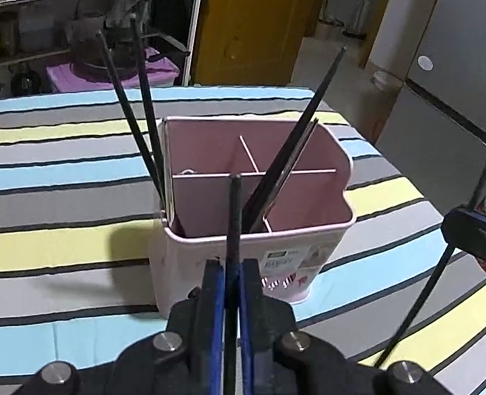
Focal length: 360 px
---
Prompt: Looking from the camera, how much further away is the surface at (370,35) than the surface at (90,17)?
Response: In this image, the surface at (370,35) is behind the surface at (90,17) by roughly 153.0 cm.

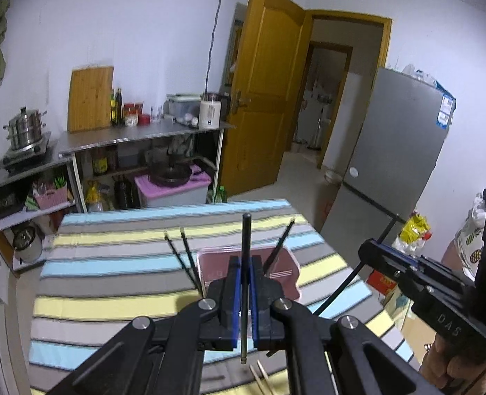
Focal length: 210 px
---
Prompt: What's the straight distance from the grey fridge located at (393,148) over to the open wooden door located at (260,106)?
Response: In the real scene, the grey fridge located at (393,148) and the open wooden door located at (260,106) are separated by 112.6 cm, point to point.

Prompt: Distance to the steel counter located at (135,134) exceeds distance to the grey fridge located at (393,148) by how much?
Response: Taking the grey fridge located at (393,148) as the reference, the steel counter located at (135,134) is farther away by 17.2 cm.

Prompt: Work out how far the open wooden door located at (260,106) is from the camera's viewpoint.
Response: The camera depth at the open wooden door located at (260,106) is 169.7 cm.

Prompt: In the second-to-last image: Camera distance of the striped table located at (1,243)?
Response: Looking through the camera, the striped table located at (1,243) is about 29.1 cm away.

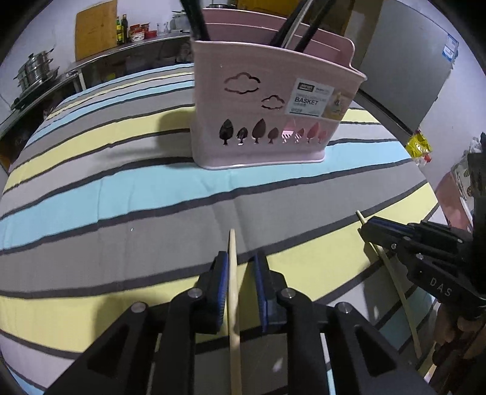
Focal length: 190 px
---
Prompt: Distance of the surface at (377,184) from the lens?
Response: The camera is separated from the surface at (377,184) by 18.7 cm.

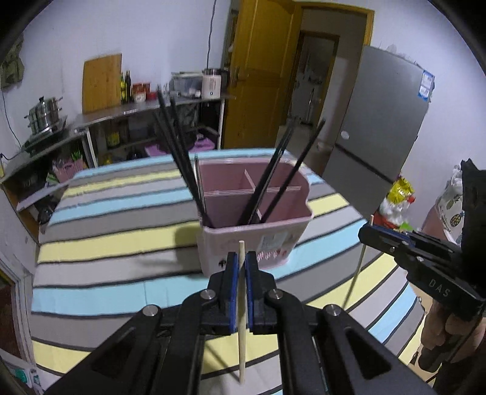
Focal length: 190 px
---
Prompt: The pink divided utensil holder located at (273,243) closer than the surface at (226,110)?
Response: yes

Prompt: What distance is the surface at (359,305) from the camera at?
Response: The estimated depth of the surface at (359,305) from the camera is 24.4 cm.

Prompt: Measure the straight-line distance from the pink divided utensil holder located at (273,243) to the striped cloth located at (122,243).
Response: Measured in 3D, the distance from the pink divided utensil holder located at (273,243) to the striped cloth located at (122,243) is 25.2 cm.

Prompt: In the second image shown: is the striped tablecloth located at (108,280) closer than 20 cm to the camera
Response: no

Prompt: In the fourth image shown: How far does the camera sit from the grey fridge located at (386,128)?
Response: The distance between the lens and the grey fridge located at (386,128) is 76.6 cm.

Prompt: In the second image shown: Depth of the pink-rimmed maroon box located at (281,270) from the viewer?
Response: The estimated depth of the pink-rimmed maroon box located at (281,270) from the camera is 33.3 cm.

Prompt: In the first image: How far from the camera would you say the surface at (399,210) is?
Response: Looking through the camera, the surface at (399,210) is about 44.8 cm away.

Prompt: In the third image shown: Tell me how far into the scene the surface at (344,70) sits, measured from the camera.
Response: The estimated depth of the surface at (344,70) from the camera is 9.7 cm.

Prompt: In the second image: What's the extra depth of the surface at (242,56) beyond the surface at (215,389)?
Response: From the viewpoint, the surface at (242,56) is farther than the surface at (215,389) by approximately 109.8 cm.

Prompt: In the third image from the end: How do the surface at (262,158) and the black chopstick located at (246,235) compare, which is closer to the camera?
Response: Between the black chopstick located at (246,235) and the surface at (262,158), the nearer to the camera turns out to be the black chopstick located at (246,235).

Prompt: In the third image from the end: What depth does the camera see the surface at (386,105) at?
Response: The range from the camera to the surface at (386,105) is 88.9 cm.

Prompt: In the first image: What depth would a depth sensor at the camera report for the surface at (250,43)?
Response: The distance between the lens and the surface at (250,43) is 181.0 cm.

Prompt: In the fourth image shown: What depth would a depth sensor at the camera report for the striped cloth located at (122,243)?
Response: The camera is separated from the striped cloth located at (122,243) by 27.4 cm.

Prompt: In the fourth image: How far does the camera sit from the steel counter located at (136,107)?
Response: The z-distance from the camera to the steel counter located at (136,107) is 94.3 cm.

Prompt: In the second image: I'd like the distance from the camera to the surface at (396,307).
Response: The surface at (396,307) has a depth from the camera of 73.4 cm.

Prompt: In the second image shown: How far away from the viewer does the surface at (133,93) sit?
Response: The surface at (133,93) lies at roughly 126.9 cm from the camera.

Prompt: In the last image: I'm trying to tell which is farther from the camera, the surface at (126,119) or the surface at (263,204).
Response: Ranking the surface at (126,119) and the surface at (263,204) by depth, the farther comes out as the surface at (126,119).

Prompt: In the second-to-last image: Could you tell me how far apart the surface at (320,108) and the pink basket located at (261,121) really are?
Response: Measured point to point, the surface at (320,108) and the pink basket located at (261,121) are 5.4 cm apart.

